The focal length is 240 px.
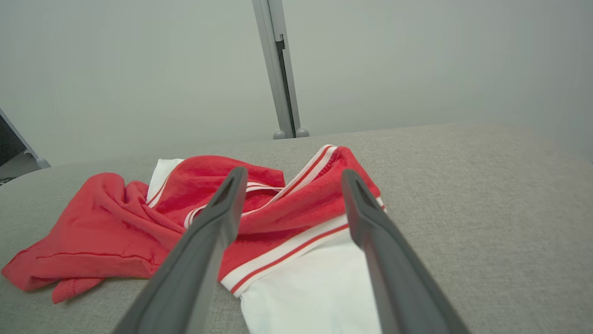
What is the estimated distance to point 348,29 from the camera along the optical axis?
1.802 ft

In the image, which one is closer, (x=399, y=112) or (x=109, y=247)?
(x=109, y=247)

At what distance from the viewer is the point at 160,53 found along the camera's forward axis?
62.6 cm

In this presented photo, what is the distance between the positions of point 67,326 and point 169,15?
645mm

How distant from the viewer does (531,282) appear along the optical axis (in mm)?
169

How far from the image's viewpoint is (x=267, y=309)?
17.3 centimetres

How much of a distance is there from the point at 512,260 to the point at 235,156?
0.353m

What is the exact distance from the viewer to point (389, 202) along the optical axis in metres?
0.252

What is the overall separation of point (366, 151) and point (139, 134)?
2.478ft

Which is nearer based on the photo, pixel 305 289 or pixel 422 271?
pixel 422 271

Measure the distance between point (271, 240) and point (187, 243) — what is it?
0.150 m

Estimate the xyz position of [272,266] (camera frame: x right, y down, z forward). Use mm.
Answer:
(-20, 82, 200)

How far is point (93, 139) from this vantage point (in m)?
0.810

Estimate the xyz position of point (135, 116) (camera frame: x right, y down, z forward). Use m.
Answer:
(-0.507, -0.157, 0.743)

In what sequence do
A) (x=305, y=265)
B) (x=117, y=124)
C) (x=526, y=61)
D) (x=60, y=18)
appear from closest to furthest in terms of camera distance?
(x=305, y=265), (x=526, y=61), (x=60, y=18), (x=117, y=124)

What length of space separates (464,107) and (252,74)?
56.7 centimetres

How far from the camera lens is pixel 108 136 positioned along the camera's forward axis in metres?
0.796

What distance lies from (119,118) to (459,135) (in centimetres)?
90.8

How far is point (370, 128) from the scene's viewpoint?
682mm

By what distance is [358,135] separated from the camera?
406mm

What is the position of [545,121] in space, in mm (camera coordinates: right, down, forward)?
(665, -121, 605)

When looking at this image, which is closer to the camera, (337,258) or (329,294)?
(329,294)

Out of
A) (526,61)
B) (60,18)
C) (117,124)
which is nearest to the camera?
(526,61)
